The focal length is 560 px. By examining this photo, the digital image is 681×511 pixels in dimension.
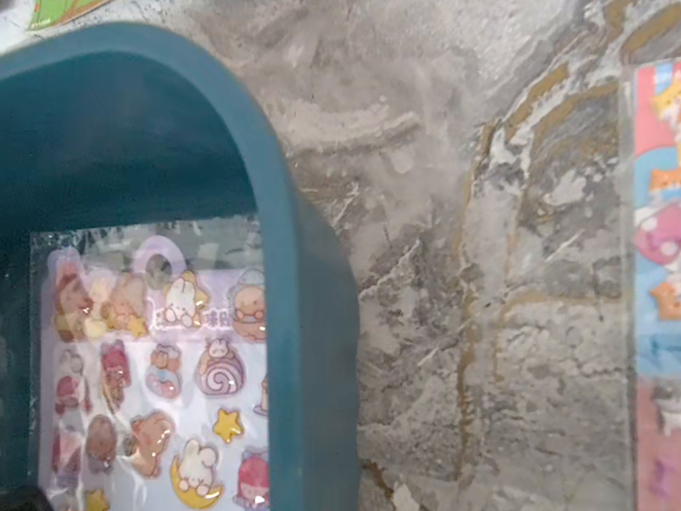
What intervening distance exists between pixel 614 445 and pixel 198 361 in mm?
105

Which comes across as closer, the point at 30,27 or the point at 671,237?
the point at 671,237

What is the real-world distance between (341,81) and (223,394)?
0.089 metres

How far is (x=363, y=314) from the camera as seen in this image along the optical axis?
14.9 centimetres

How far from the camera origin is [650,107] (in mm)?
130

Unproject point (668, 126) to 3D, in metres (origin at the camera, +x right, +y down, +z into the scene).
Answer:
(0.068, -0.024, 0.128)

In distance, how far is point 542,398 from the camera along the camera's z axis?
127 mm

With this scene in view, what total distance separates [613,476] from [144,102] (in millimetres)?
126

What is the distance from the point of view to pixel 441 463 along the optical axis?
133 millimetres

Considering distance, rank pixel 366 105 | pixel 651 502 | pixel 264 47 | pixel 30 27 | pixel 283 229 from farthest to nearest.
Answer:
pixel 30 27, pixel 264 47, pixel 366 105, pixel 651 502, pixel 283 229

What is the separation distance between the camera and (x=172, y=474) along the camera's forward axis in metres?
0.151

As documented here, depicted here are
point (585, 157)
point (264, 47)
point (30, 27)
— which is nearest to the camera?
point (585, 157)

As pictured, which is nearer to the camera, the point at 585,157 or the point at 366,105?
the point at 585,157

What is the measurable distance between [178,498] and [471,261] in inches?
3.92

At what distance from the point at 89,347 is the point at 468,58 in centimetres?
13.6

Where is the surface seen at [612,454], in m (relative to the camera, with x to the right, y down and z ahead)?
(0.057, 0.040, 0.118)

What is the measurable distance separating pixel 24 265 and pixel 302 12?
0.122 m

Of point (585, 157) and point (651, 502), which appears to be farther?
point (585, 157)

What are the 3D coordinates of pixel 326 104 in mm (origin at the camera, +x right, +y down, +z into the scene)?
(-5, -39, 168)

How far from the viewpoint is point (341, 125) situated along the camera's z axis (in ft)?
0.540

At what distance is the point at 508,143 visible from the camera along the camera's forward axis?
0.467ft

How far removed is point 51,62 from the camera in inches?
4.65

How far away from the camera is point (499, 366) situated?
0.433ft
